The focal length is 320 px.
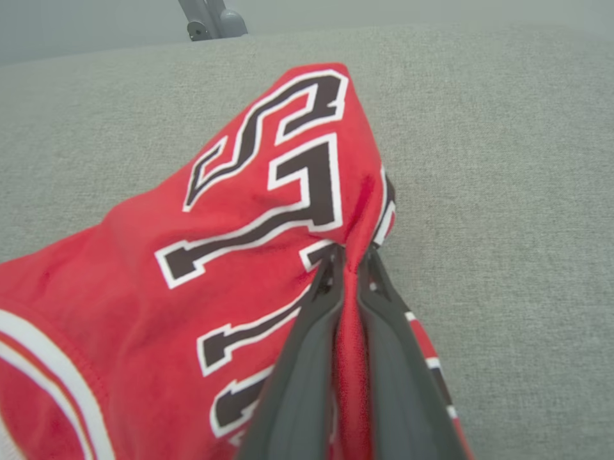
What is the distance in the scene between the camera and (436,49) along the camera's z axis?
23.9cm

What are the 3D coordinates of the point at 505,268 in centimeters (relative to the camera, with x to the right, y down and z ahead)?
(10.3, 2.0, 15.4)

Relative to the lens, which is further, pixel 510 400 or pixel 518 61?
pixel 518 61

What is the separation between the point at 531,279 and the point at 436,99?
0.443 ft

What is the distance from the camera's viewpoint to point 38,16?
54.0cm

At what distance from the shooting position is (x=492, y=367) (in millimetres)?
136

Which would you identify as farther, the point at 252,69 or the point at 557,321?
the point at 252,69

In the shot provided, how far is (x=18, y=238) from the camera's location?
20.5 cm

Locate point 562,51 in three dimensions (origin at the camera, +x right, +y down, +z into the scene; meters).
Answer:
(0.203, -0.143, 0.225)

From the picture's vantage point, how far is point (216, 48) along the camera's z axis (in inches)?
10.85

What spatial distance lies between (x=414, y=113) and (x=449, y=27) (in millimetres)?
114

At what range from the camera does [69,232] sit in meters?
0.201

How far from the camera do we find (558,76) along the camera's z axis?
21.2 centimetres

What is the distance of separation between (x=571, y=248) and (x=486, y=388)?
89mm

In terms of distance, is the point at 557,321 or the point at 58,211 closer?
the point at 557,321

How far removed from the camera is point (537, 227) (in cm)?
16.1

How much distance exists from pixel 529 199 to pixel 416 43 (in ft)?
0.525
